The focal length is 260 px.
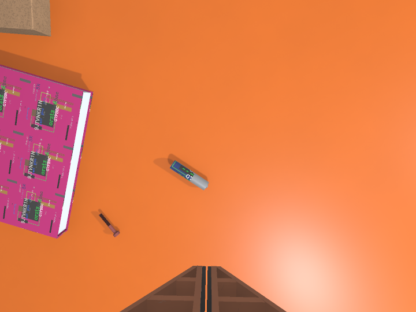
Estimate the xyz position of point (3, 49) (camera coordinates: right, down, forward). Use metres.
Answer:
(-0.213, -0.111, 0.272)

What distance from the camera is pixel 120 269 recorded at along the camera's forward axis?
1.035ft

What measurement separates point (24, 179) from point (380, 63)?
38.2 cm

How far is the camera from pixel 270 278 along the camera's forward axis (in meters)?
0.30

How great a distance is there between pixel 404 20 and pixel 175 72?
22.1cm

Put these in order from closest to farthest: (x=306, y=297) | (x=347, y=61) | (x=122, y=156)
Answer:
(x=347, y=61), (x=122, y=156), (x=306, y=297)

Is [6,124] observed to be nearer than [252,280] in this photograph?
Yes

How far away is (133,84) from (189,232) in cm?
17.5

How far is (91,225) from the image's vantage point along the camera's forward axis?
306 mm

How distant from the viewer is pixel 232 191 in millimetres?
287

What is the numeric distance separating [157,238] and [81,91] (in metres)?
0.18

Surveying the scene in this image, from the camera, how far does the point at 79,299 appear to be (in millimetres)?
328

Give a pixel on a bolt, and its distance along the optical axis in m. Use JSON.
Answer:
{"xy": [109, 226], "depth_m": 0.299}

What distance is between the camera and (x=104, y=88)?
27.3 centimetres

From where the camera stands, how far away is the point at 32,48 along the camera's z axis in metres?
0.27

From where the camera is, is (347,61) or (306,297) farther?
(306,297)

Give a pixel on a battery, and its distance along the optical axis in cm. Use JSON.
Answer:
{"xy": [189, 175], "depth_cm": 27.5}

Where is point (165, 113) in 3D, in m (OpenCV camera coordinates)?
(-0.045, -0.044, 0.274)

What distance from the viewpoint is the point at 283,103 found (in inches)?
10.41
